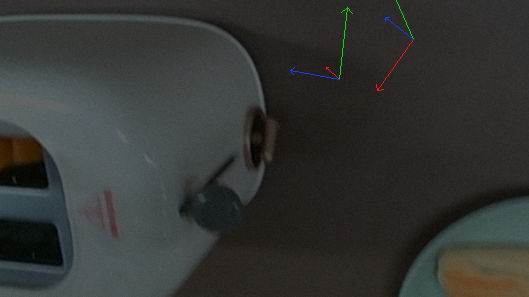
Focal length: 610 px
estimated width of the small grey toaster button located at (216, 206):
0.023 metres
